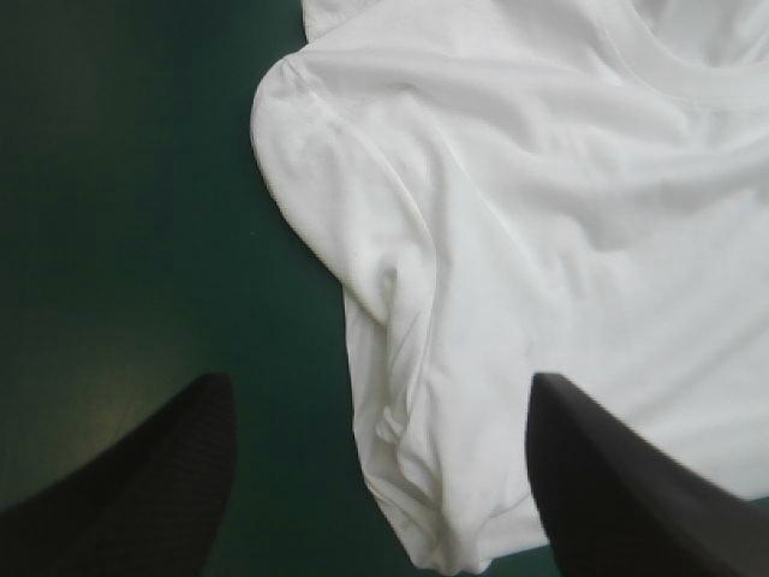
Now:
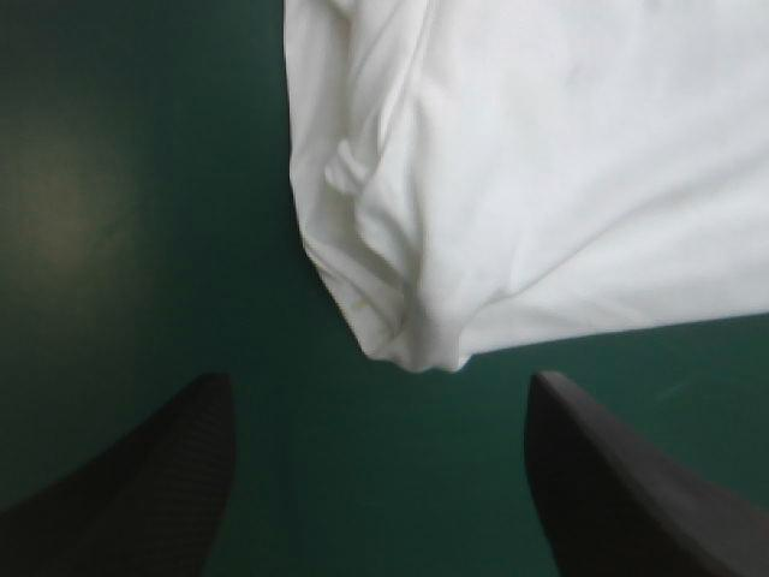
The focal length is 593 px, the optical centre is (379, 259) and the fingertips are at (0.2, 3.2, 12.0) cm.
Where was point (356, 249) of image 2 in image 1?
[400, 482]
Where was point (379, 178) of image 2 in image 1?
[409, 433]
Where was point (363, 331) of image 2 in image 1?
[411, 546]
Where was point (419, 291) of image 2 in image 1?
[443, 511]
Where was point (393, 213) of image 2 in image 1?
[420, 456]
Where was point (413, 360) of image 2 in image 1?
[447, 565]
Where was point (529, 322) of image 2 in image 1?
[528, 530]
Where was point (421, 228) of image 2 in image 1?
[439, 466]
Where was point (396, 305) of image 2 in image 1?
[432, 524]
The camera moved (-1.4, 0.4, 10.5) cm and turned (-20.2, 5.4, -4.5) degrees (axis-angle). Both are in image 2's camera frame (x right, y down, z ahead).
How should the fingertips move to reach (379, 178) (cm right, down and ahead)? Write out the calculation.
In image 1: (409, 433)
Lens distortion: small
Corrected for the turn = (409, 433) rotated by (20.2, -5.4, 4.5) degrees = (347, 219)
Parallax in y = 219 - 178 = 41 px
Pixels from centre = 219 - 259 = -40 px
Depth = (focal length * move down - pixels from centre * move ahead) / parallax = (593 * 0.4 - (-40) * 10.5) / 41 = (237.2 - (-420)) / 41 = 657.2 / 41 = 16.0 cm
Right of the camera = (x - centre x) * depth / focal length = (379 - 379) * 16.0 / 593 = 0.0 cm
Down from the camera = (y - centre y) * depth / focal length = (178 - 259) * 16.0 / 593 = -2.2 cm
Offset = (right, down, depth) - fingertips = (0.0, -2.2, 16.0) - (0.2, 3.2, 12.0) = (-0.2, -5.4, 4.0) cm
Between the fingers? no
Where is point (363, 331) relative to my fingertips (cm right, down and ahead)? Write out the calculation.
In image 1: (411, 546)
Lens distortion: small
Corrected for the turn = (411, 546) rotated by (20.2, -5.4, 4.5) degrees = (341, 317)
Parallax in x = 341 - 363 = -22 px
Pixels from centre = 341 - 379 = -38 px
Depth = (focal length * move right - pixels from centre * move ahead) / parallax = (593 * (-1.4) - (-38) * 10.5) / (-22) = (-830.2 - (-399)) / (-22) = -431.2 / (-22) = 19.6 cm
Right of the camera = (x - centre x) * depth / focal length = (363 - 379) * 19.6 / 593 = -0.5 cm
Down from the camera = (y - centre y) * depth / focal length = (331 - 259) * 19.6 / 593 = 2.4 cm
Offset = (right, down, depth) - fingertips = (-0.5, 2.4, 19.6) - (0.2, 3.2, 12.0) = (-0.7, -0.8, 7.6) cm
Between the fingers? no
